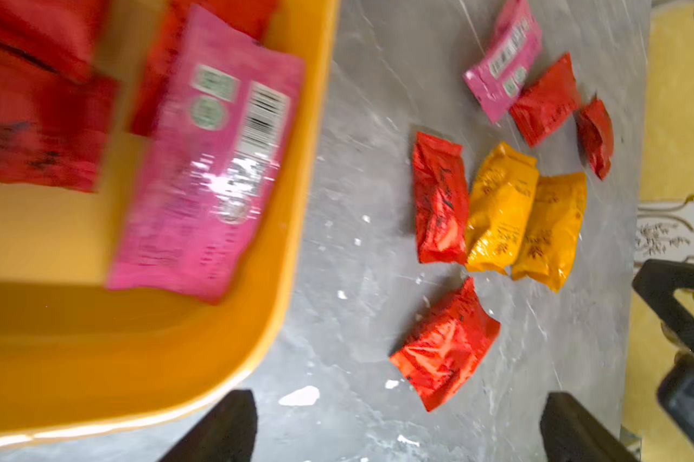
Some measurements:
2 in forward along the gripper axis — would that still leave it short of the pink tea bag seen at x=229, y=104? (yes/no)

Yes

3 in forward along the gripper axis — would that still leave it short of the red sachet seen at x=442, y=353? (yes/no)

Yes

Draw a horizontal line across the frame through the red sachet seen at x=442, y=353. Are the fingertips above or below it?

In the frame, the fingertips are below the red sachet seen at x=442, y=353.

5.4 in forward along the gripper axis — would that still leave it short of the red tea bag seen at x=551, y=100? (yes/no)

Yes

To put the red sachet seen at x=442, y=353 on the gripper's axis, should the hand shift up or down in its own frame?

To aim directly at the red sachet seen at x=442, y=353, the end effector must shift, in its own frame, down.

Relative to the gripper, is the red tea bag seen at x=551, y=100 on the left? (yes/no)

No

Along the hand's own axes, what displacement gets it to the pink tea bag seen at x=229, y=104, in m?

The gripper should go 0.077 m to the left, 0.051 m up and 0.111 m forward.

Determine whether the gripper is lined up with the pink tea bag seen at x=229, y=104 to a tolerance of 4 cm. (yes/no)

No

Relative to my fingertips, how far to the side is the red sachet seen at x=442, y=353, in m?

About 0.041 m to the right, I think.

